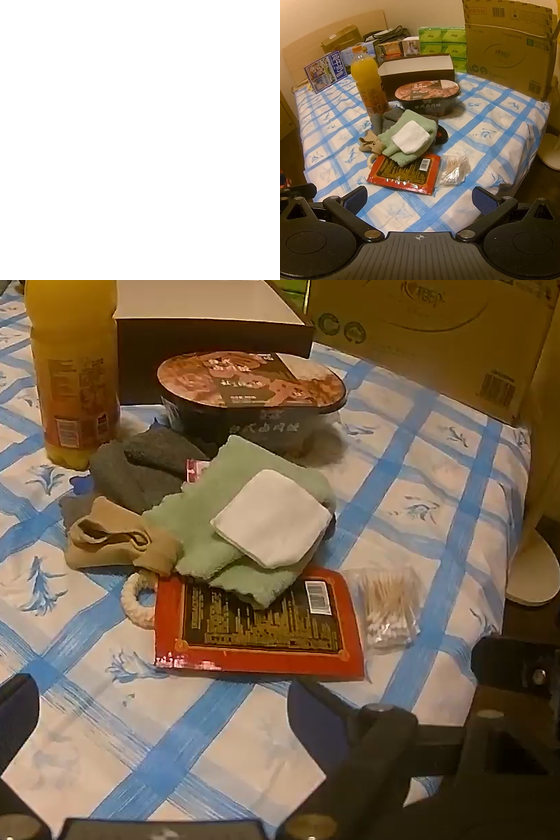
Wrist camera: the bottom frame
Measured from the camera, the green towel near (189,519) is forty-two centimetres away.
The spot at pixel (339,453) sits sixty-one centimetres from the camera.
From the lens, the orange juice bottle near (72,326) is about thirty-nine centimetres away.
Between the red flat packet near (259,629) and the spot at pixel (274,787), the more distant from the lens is the red flat packet near (259,629).
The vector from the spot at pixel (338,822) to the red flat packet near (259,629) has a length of thirty-two centimetres.
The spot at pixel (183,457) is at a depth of forty-nine centimetres.
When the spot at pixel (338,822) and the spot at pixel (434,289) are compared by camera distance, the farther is the spot at pixel (434,289).
